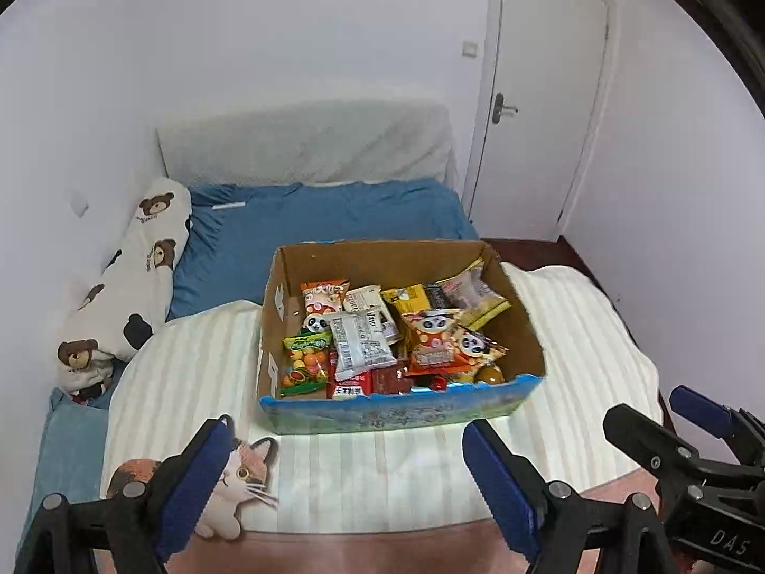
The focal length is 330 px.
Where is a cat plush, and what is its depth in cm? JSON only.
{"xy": [237, 480], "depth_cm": 34.2}
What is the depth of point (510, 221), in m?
1.890
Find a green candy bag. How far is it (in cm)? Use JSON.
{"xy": [306, 367], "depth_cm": 42.1}
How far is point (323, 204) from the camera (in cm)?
136.5
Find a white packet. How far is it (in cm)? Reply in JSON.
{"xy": [358, 343], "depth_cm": 41.2}
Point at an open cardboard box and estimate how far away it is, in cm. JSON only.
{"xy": [398, 415], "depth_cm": 35.2}
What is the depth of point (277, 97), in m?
1.227
